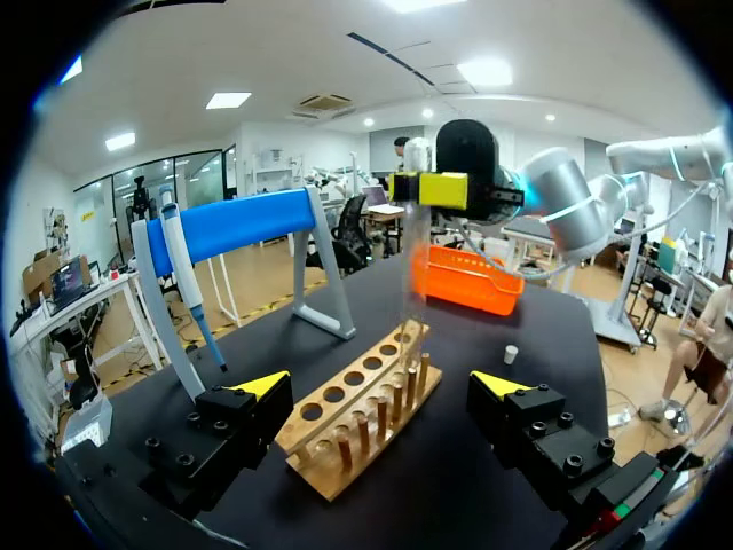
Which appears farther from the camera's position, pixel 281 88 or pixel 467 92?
pixel 467 92

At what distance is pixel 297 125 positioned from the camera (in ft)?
13.84

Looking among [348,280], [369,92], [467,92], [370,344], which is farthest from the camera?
[369,92]

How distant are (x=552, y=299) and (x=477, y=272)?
0.815 ft

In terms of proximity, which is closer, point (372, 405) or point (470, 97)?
point (372, 405)

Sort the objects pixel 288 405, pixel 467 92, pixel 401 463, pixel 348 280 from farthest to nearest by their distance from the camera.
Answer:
pixel 467 92 → pixel 348 280 → pixel 401 463 → pixel 288 405

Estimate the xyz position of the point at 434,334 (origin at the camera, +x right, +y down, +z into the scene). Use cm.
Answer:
(10.7, 9.0, 45.4)

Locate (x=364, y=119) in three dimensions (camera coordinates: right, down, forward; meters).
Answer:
(-0.309, -3.658, 4.397)

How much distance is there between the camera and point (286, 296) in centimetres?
233.2

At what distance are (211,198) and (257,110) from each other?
2443 mm

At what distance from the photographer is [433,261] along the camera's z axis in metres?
0.69

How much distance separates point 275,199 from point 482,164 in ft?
0.93

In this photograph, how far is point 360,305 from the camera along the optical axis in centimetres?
56.0

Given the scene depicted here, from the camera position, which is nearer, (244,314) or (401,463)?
(401,463)

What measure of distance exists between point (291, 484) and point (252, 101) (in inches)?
170.50

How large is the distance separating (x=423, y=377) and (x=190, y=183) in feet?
19.76

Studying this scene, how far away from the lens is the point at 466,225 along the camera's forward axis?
371.8cm

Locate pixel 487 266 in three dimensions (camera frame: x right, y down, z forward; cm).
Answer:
(29.1, -5.6, 60.8)

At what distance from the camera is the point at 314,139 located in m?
4.65

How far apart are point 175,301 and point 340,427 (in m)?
3.04

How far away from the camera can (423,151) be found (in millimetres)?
153

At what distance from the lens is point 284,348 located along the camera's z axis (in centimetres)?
41.0

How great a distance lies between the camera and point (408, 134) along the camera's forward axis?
16.874ft
